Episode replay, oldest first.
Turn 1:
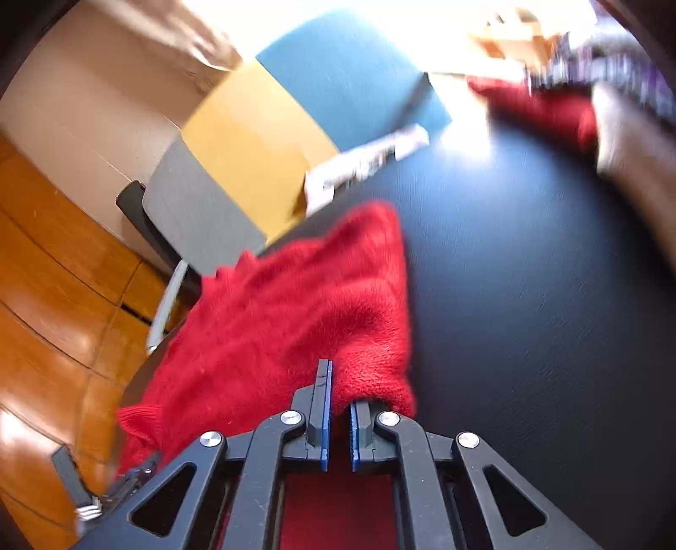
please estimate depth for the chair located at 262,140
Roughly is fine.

Somewhere near 0.68m.

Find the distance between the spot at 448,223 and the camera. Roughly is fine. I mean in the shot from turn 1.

The spot at 448,223 sits about 0.17m away.

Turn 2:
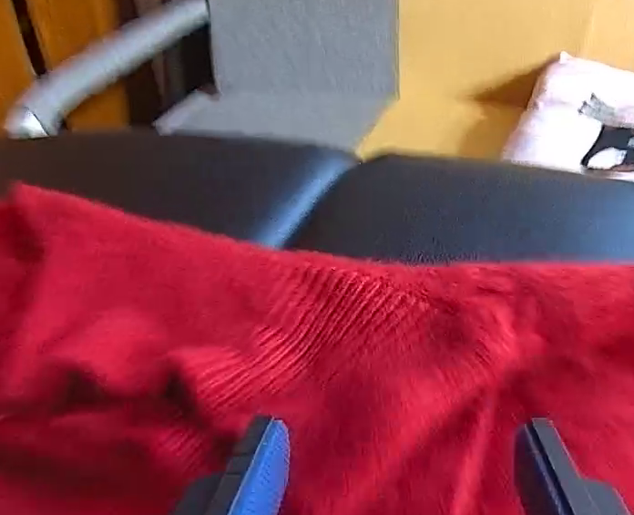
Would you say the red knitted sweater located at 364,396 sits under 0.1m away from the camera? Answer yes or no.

No.

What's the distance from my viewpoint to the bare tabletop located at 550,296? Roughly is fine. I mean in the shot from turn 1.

Somewhere near 0.10m.

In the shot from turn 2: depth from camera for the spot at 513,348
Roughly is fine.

Estimated at 0.18m.

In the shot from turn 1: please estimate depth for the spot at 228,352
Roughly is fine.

Depth: 0.22m.

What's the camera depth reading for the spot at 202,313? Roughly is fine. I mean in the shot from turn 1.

Somewhere near 0.33m.

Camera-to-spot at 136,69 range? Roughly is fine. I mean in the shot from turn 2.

About 1.43m.

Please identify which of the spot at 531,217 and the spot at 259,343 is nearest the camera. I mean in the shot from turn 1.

The spot at 531,217 is nearer the lens.

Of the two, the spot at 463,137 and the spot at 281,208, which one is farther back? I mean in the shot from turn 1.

The spot at 281,208 is farther.

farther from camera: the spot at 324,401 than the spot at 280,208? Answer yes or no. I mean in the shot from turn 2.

No.

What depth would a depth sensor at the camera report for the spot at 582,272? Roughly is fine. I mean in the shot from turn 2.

Roughly 0.19m.

